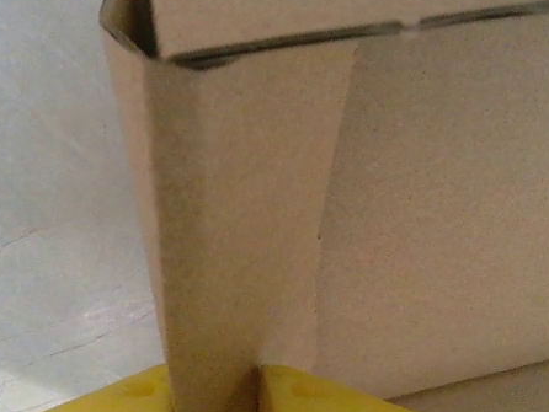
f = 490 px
- distance camera to the paper box near (x=448, y=220): 13.0 centimeters
- distance from camera to pixel (x=37, y=48): 9.6 centimeters
- range to pixel (x=85, y=348): 12.4 centimeters
- pixel (x=536, y=171) z-depth: 13.1 centimeters
- pixel (x=454, y=79) z distance from camera: 11.1 centimeters
- depth to pixel (x=417, y=388): 16.3 centimeters
- pixel (x=441, y=300) range from camera: 14.4 centimeters
- pixel (x=433, y=137) camera depth: 11.6 centimeters
